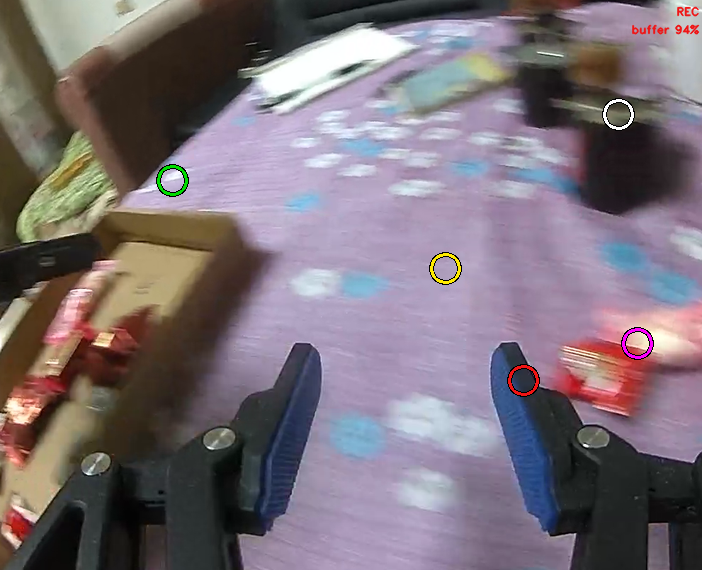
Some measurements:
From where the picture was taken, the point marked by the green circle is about 44.7 centimeters away.
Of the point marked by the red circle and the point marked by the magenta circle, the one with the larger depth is the point marked by the magenta circle.
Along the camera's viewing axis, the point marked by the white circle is 18.1 centimeters out.
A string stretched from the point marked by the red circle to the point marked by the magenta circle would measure 9.9 centimeters.
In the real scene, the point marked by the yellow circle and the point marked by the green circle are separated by 34.5 centimeters, point to point.
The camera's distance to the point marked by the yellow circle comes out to 23.6 centimeters.
